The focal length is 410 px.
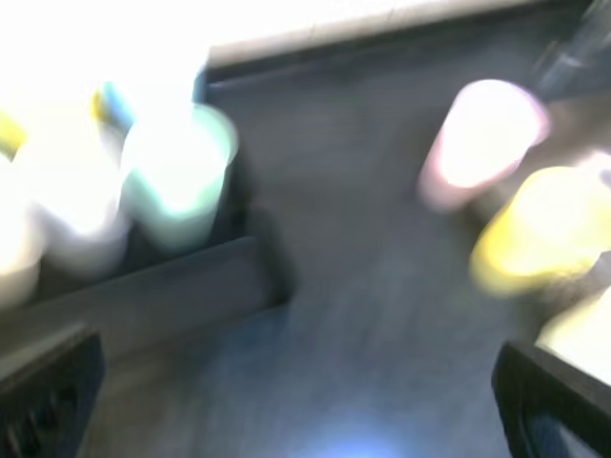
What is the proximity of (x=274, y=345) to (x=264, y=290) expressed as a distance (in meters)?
0.047

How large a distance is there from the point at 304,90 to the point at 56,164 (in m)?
0.280

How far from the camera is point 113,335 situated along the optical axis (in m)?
0.316

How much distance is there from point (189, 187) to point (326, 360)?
17.7cm

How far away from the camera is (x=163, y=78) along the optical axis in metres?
0.329

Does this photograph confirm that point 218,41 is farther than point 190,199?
Yes

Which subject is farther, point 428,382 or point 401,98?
point 401,98

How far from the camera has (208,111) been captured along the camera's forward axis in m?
0.428

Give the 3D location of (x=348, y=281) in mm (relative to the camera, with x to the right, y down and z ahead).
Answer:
(38, 48, 376)

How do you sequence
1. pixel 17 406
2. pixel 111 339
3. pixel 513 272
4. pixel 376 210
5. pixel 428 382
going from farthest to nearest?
pixel 376 210 → pixel 513 272 → pixel 428 382 → pixel 111 339 → pixel 17 406

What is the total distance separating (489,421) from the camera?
1.118ft

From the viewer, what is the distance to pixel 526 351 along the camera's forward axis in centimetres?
9.0

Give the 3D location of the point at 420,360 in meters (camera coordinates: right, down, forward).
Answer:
(0.097, 0.111, 0.355)

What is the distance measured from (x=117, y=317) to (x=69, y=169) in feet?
0.398

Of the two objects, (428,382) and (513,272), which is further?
(513,272)

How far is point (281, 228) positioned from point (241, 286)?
2.71 inches

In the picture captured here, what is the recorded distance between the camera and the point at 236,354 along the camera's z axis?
0.328 m

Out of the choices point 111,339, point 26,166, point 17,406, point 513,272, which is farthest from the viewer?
point 513,272

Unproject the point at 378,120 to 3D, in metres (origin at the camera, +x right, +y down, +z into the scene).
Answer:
(0.082, -0.123, 0.474)

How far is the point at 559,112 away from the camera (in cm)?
54.3

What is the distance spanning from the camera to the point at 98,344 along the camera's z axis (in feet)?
0.315

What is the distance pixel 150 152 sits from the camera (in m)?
0.300

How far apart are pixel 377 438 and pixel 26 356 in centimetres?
29.9
